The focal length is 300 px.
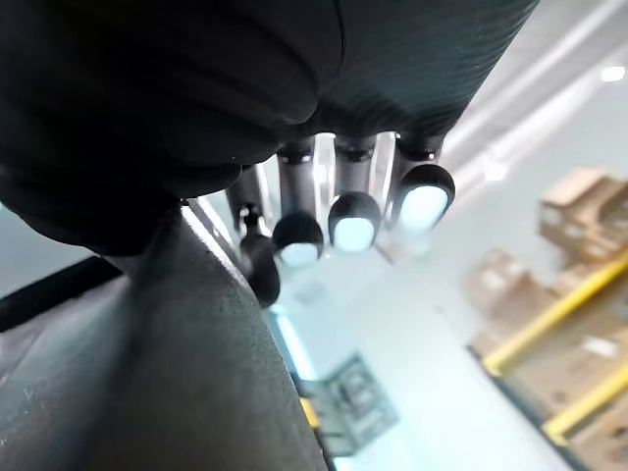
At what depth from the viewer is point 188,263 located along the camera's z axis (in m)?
0.063

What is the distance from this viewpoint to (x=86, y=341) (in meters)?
0.049

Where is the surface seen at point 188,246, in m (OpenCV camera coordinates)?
(-0.027, 0.000, 0.069)

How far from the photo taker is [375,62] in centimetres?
6.4

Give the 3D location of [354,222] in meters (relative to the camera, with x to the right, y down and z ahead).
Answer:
(0.018, -0.010, 0.113)

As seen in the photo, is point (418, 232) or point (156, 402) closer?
point (156, 402)

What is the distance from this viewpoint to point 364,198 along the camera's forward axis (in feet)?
0.377

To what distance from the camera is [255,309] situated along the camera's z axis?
0.238 ft

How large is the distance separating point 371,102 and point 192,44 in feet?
0.151

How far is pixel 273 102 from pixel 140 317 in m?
0.047

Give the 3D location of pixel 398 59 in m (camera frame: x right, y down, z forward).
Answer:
(0.020, -0.041, 0.064)

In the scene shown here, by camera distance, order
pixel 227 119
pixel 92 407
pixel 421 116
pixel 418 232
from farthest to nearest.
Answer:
pixel 418 232 → pixel 421 116 → pixel 227 119 → pixel 92 407

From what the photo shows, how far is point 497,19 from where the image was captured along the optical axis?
0.204 ft

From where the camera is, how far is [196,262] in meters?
0.065

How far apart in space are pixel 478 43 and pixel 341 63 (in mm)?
33

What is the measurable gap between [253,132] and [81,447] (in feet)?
0.195

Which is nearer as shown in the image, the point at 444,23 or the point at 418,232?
the point at 444,23

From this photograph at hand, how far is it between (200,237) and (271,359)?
0.038m

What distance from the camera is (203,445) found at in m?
0.037

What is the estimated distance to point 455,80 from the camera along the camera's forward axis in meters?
0.075

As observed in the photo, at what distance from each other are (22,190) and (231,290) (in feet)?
0.146

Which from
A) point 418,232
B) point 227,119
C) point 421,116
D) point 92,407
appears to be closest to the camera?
point 92,407
